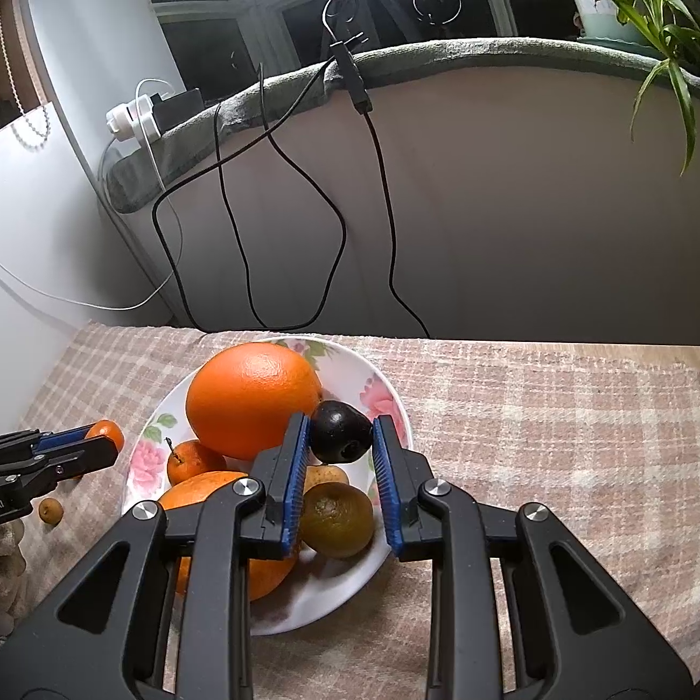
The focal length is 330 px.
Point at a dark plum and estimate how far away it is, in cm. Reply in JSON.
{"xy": [339, 438], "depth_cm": 11.6}
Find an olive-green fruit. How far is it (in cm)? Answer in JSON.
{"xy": [338, 518], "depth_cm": 11.4}
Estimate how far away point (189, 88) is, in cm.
56.1
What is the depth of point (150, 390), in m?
0.276
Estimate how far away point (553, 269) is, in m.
0.275
